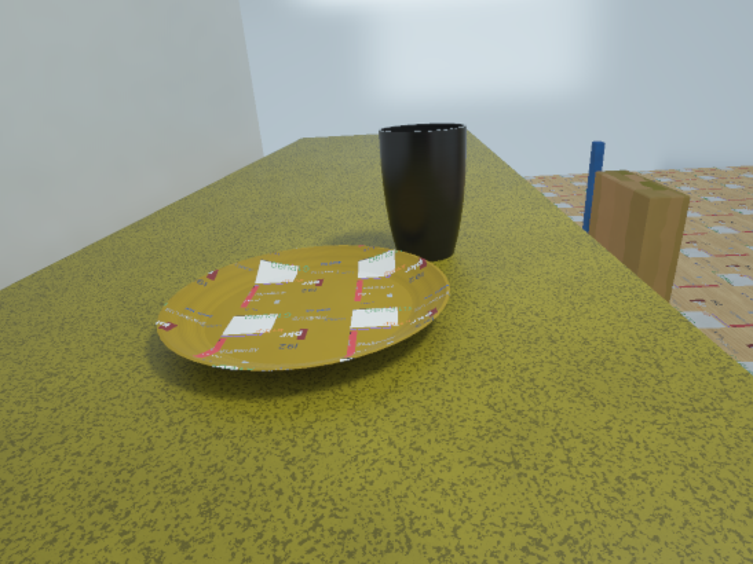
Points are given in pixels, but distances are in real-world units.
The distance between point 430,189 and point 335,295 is 11.6cm.
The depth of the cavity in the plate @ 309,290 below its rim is 1.3cm.
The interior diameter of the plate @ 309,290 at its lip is 19.0cm.
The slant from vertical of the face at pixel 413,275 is 62 deg.
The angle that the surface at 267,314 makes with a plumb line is 90 deg.
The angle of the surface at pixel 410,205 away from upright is 5 deg.
